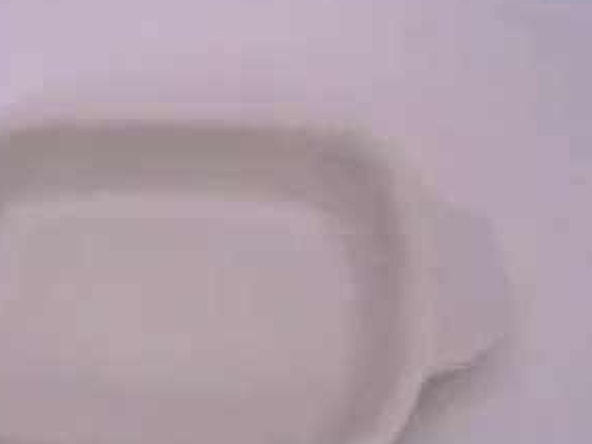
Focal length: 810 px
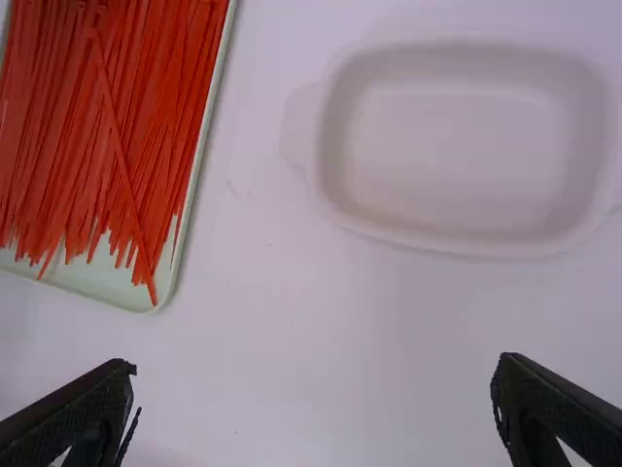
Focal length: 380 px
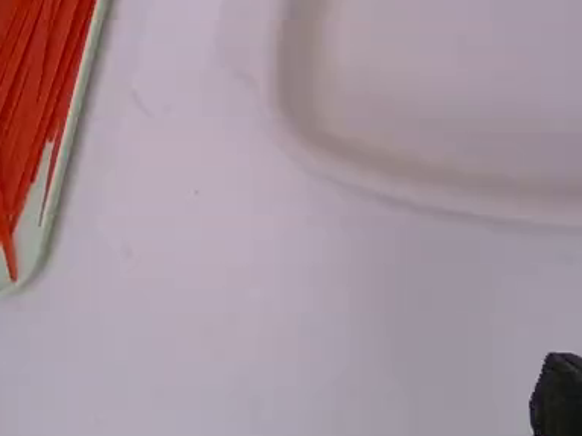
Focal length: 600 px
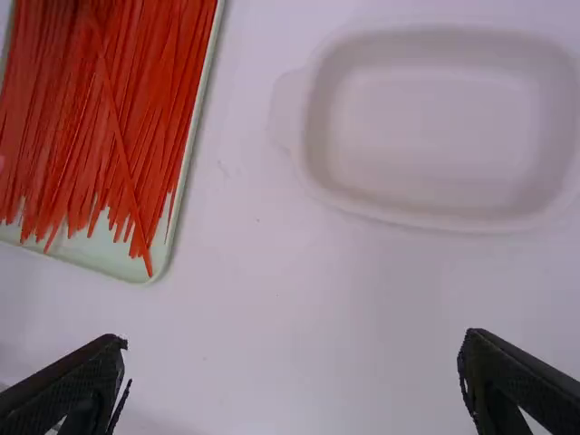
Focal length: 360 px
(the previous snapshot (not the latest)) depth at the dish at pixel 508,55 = 0.286 meters
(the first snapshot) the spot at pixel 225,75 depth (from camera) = 0.366 meters
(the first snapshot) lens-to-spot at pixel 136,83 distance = 0.364 meters
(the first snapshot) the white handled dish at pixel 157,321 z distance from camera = 0.303 meters
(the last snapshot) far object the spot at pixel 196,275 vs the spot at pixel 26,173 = The spot at pixel 26,173
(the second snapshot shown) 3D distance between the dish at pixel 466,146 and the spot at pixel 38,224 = 0.405 meters
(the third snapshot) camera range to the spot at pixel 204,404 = 0.318 meters
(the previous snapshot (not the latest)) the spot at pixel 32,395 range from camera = 0.338 meters
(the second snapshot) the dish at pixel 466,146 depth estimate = 0.283 meters
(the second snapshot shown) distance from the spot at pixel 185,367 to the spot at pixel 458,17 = 0.365 meters
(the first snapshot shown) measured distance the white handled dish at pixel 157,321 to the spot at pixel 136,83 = 0.119 meters
